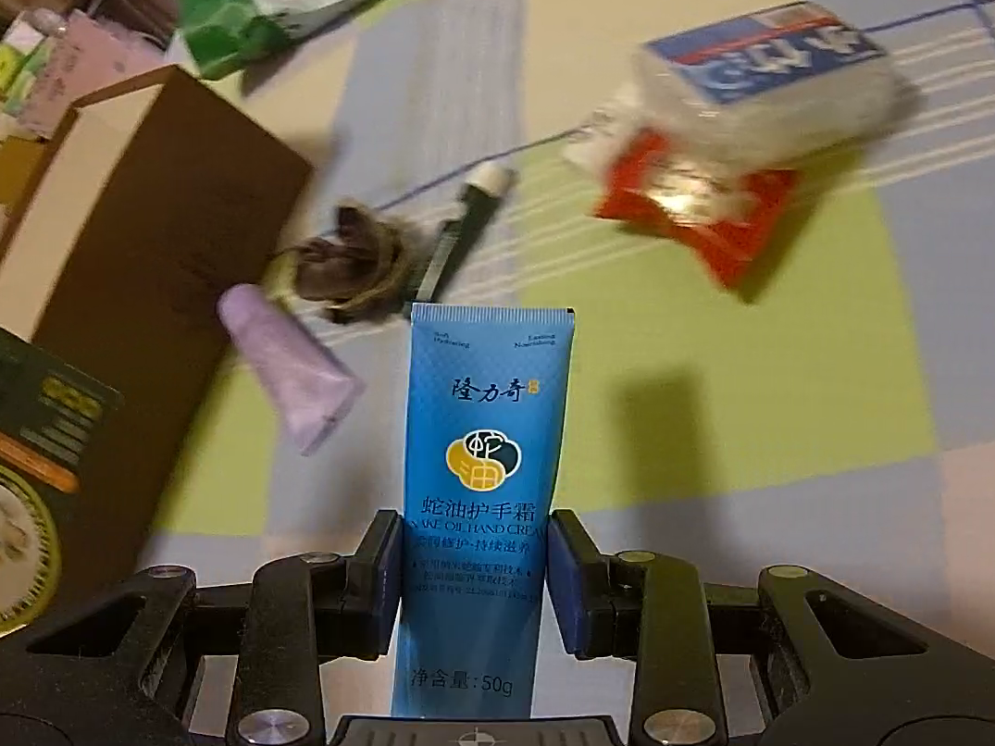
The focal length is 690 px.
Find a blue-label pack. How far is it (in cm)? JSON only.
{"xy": [773, 86], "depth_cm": 19.4}
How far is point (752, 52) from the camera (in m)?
0.205
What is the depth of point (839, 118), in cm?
20.3
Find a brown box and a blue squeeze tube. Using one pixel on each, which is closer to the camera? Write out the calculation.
Brown box: at (161, 199), depth ≈ 35.6 cm
Blue squeeze tube: at (490, 370), depth ≈ 12.7 cm
Depths: 12.7 < 35.6
Closer to the camera: blue squeeze tube
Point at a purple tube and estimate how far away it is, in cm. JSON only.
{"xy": [300, 375], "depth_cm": 34.1}
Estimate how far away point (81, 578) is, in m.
0.365
